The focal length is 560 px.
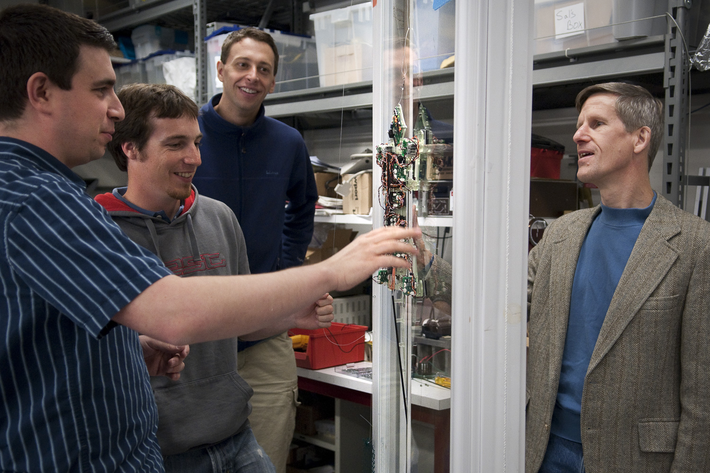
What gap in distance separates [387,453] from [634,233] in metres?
0.66

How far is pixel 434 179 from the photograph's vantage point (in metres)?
0.79

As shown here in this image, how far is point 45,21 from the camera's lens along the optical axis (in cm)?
70

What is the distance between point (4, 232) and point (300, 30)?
98.0 inches

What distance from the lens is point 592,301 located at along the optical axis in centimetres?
112

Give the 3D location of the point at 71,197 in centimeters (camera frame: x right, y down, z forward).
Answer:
(-32, -4, 63)

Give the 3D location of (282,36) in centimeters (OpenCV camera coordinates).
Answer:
(-32, -88, 247)

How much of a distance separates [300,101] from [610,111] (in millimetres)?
1523

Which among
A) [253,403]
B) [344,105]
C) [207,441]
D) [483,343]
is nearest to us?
[483,343]

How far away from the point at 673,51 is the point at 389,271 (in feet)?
3.72

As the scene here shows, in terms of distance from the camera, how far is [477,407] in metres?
0.66

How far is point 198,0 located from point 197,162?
171 centimetres

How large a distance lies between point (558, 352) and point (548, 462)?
217 mm

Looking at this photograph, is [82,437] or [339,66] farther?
[339,66]

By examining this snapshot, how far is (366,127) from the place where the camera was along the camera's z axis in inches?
103

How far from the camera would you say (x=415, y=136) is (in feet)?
2.73

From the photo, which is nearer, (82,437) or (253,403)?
(82,437)

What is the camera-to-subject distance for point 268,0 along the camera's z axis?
9.27ft

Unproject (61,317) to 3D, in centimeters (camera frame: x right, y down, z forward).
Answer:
(-34, 9, 66)

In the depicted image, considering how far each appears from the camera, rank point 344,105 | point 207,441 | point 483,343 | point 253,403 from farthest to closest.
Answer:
point 344,105, point 253,403, point 207,441, point 483,343

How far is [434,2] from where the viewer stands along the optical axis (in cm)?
78

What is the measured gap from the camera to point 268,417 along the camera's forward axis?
1690 mm
